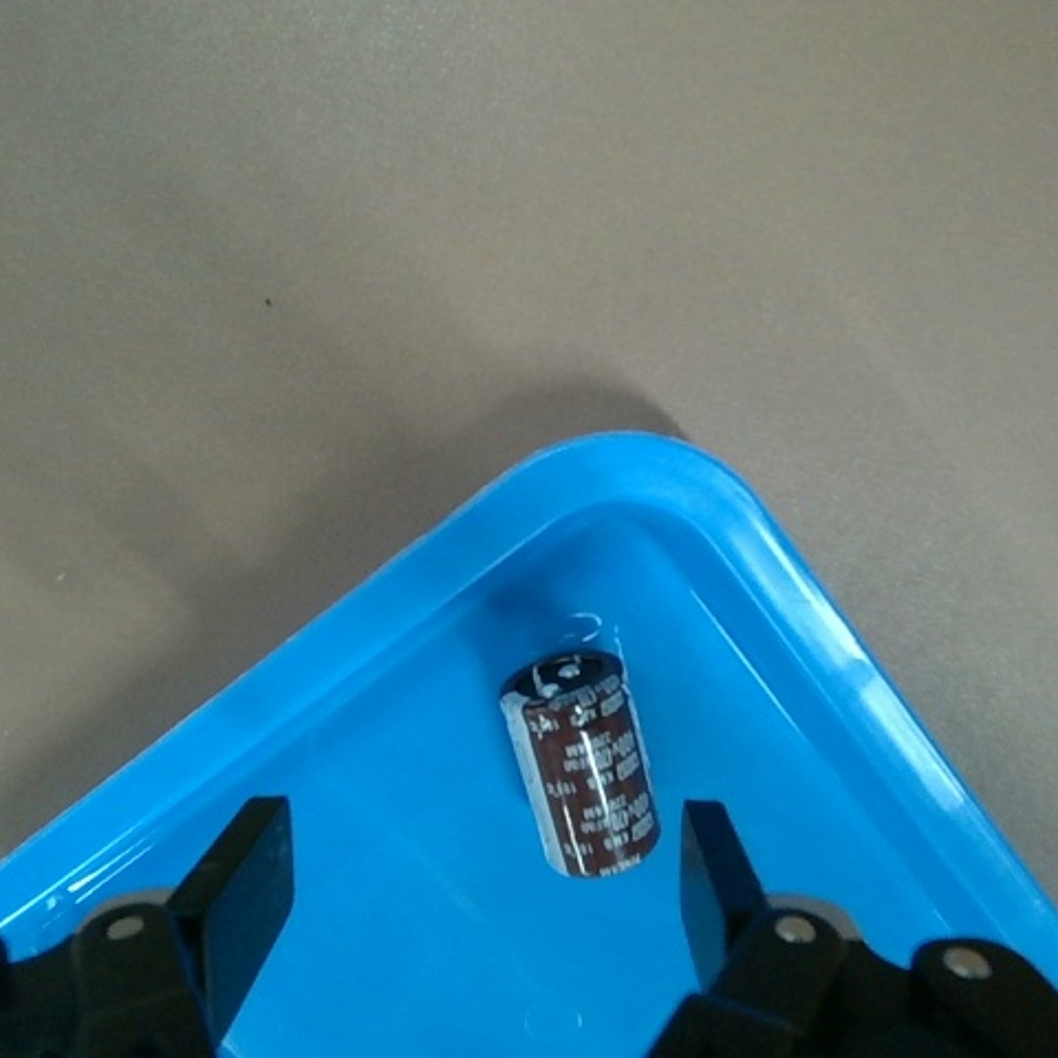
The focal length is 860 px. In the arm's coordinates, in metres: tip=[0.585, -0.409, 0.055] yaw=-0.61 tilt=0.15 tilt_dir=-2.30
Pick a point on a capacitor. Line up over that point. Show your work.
Capacitor: at (567, 706)
Going straight down, the gripper lands at: (502, 723)
Gap right in the image: about 0.017 m
Gap up in the image: about 0.018 m
Image right, in the arm's axes = (cos(yaw), sin(yaw)) = (cos(-0.61), sin(-0.61)) = (0.820, -0.573)
Image up, in the arm's axes = (-sin(yaw), cos(yaw)) = (0.573, 0.820)
Move = gap right * image right + gap up * image up = 0.017 * (0.820, -0.573) + 0.018 * (0.573, 0.820) = (0.024, 0.005) m
Target = tip + move = (0.585, -0.409) + (0.024, 0.005) = (0.609, -0.404) m
Length of the move = sqrt(0.024^2 + 0.005^2) = 0.025 m
Lined up to begin with (within 0.02 m)? 0.025 >= 0.02, so no
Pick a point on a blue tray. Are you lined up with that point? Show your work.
Blue tray: at (435, 937)
Going straight down, the gripper lands at: (502, 723)
Gap right in the image: about -0.022 m
Gap up in the image: about -0.067 m
Image right, in the arm's axes = (cos(yaw), sin(yaw)) = (cos(-0.61), sin(-0.61)) = (0.820, -0.573)
Image up, in the arm's axes = (-sin(yaw), cos(yaw)) = (0.573, 0.820)
Move = gap right * image right + gap up * image up = -0.022 * (0.820, -0.573) + (-0.067) * (0.573, 0.820) = (-0.056, -0.042) m
Target = tip + move = (0.585, -0.409) + (-0.056, -0.042) = (0.529, -0.451) m
Length of the move = sqrt((-0.056)^2 + (-0.042)^2) = 0.070 m
Lined up (within 0.02 m)? 0.070 >= 0.02, so no
